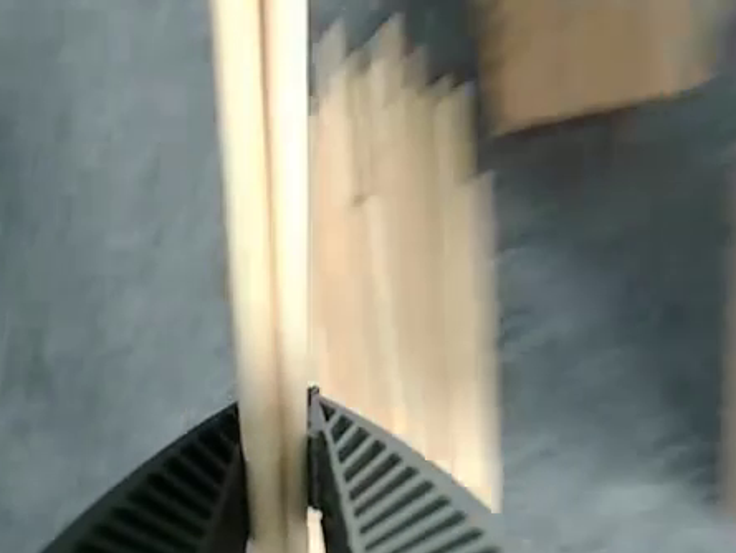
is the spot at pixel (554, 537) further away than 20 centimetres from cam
Yes

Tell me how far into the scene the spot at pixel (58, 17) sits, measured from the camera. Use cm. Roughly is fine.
Looks like 26 centimetres.

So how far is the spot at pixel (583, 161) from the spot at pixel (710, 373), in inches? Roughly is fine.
About 3 inches, straight-line.

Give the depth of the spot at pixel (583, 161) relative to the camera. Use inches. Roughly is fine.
I'd estimate 10 inches.

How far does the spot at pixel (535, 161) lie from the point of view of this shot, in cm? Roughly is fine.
It's roughly 25 centimetres from the lens.

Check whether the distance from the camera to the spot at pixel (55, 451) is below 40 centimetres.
Yes

